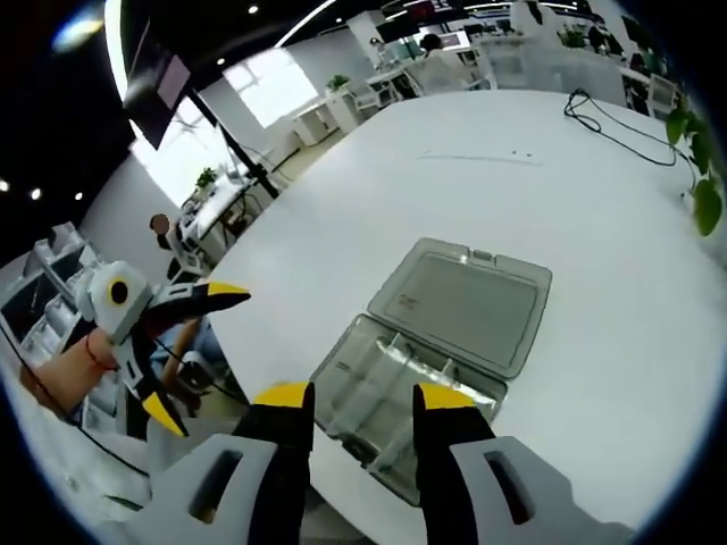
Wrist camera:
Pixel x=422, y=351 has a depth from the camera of 21 cm.
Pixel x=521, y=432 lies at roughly 14 cm from the camera.
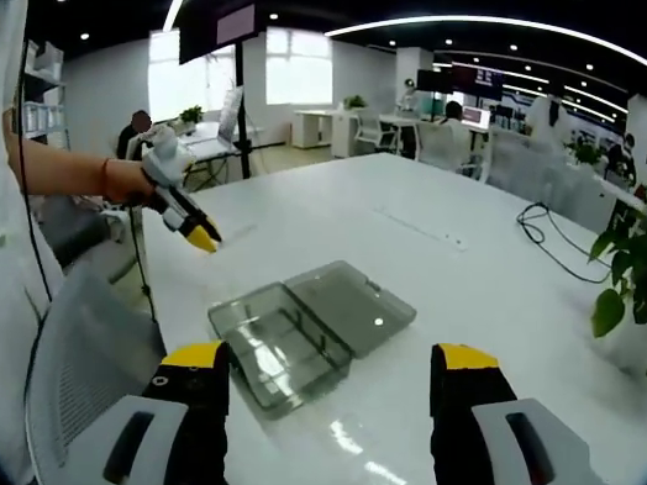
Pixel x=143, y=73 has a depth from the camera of 301 cm.
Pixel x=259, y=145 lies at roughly 475 cm from the camera.
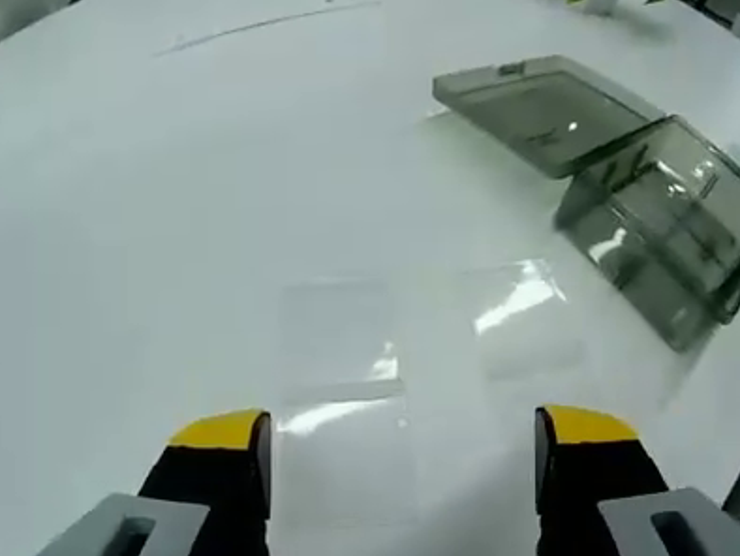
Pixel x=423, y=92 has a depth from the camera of 29 cm.
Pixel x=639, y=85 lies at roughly 34 cm from the camera.
